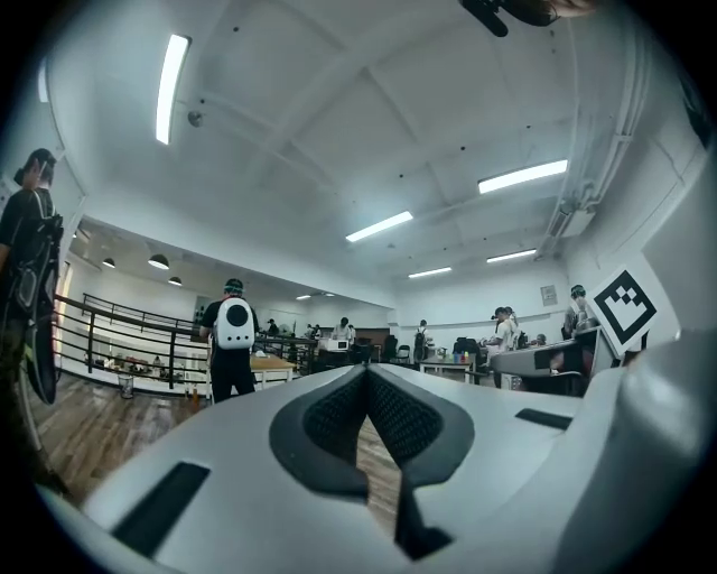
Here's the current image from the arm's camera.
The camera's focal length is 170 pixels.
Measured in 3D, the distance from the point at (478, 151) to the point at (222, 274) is 22 ft.
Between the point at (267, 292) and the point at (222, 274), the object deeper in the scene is the point at (267, 292).
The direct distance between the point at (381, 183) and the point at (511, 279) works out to 14 ft.
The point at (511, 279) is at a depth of 13 ft.
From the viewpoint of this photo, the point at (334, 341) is 13 ft away.
